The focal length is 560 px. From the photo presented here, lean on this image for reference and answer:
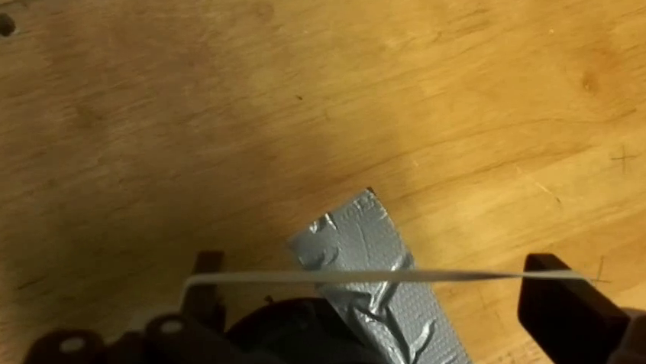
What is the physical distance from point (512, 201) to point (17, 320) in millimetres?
232

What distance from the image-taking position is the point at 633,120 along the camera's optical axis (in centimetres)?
30.2

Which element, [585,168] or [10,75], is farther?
[585,168]

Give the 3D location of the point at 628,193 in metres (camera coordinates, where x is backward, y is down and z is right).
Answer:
(-0.300, 0.006, 0.153)

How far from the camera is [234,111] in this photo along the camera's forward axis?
9.79 inches

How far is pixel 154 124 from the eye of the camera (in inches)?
9.42

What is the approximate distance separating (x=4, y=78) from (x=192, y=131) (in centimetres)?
8.1

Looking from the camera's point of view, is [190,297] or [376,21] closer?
[190,297]

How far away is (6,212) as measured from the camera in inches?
8.76

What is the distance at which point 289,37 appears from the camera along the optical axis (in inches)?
10.09

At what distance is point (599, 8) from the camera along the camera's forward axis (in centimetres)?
29.9

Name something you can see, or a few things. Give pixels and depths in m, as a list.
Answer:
- pale elastic (312, 277): 0.256 m

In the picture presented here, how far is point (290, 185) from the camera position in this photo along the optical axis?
0.26 m

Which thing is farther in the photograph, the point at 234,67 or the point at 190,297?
the point at 234,67

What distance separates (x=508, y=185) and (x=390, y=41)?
3.56 inches

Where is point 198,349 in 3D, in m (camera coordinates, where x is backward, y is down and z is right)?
(-0.105, 0.032, -0.024)

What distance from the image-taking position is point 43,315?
22.6 cm

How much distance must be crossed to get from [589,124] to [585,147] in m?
0.01
